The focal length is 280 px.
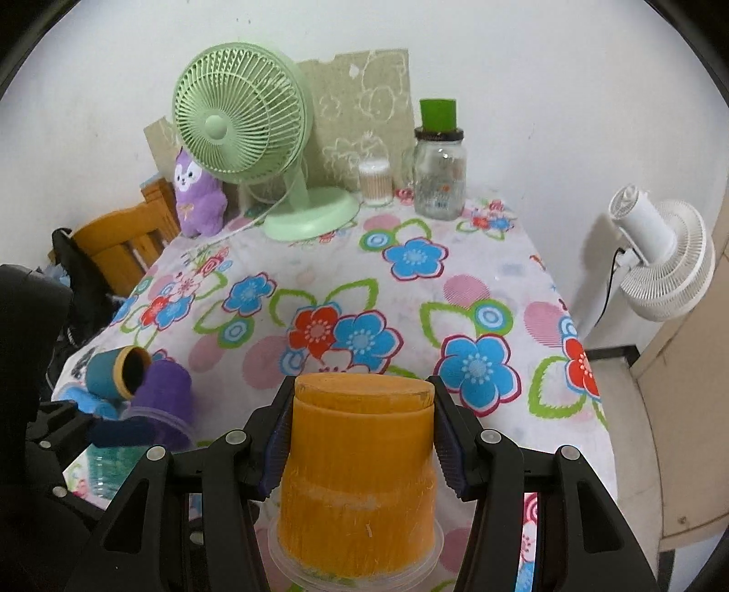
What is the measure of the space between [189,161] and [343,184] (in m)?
0.34

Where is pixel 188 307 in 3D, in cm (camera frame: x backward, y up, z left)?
(-36.2, 0.6, 25.9)

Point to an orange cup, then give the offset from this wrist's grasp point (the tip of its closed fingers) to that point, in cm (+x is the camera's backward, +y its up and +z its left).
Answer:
[358, 474], offset (5.3, -1.4, 0.2)

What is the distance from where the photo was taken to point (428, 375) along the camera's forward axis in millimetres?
243

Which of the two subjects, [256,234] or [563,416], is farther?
[256,234]

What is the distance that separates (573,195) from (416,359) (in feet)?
1.87

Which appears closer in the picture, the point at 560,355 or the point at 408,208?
the point at 560,355

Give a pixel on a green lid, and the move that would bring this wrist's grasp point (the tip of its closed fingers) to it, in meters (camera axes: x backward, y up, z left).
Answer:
(438, 115), offset (-0.178, 0.306, -0.104)

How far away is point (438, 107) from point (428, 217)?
0.594 ft

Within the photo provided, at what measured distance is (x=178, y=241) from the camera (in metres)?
0.54

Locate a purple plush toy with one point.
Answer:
(198,200)

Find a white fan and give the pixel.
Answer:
(661, 259)

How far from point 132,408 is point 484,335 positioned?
0.33m

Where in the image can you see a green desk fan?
(255, 136)

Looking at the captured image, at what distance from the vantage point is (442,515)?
0.16m

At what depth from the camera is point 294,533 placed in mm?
78

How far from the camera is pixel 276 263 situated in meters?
0.40

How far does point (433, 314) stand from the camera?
29.0cm

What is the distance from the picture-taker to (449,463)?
0.08 m

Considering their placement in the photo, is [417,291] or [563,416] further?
[417,291]

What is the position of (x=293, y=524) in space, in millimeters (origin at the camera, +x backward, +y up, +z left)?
(-79, -78, 25)

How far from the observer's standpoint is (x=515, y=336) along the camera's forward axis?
25.4 cm

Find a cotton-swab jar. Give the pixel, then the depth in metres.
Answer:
(375, 182), 0.448 metres
